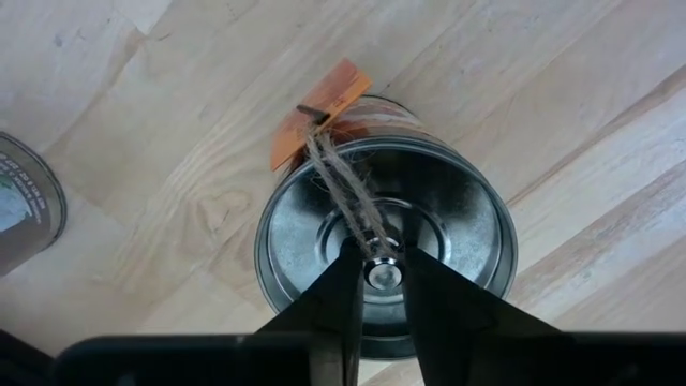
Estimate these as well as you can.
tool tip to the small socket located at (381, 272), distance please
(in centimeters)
1.6 cm.

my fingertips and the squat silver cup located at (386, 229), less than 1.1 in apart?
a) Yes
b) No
a

